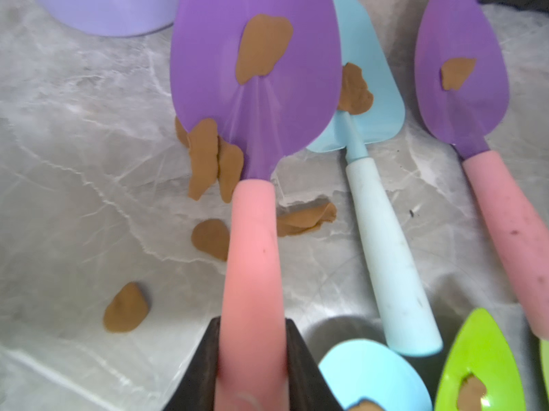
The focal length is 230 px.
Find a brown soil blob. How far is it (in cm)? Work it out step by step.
Position in the image: (264, 43)
Endpoints: (240, 43), (281, 57)
Apparent size = √((281 − 240)² + (57 − 43)²) = 43 px
Real size ≈ 1.8 cm
Distance = focal length × real size / apparent size = 230 × 1.8 / 43 = 9.6 cm
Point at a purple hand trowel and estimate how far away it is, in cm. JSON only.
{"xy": [461, 114], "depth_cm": 15.6}
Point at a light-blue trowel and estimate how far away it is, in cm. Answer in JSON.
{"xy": [413, 336], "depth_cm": 11.6}
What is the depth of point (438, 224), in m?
0.15
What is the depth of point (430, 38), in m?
0.15
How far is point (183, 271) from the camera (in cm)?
15.0
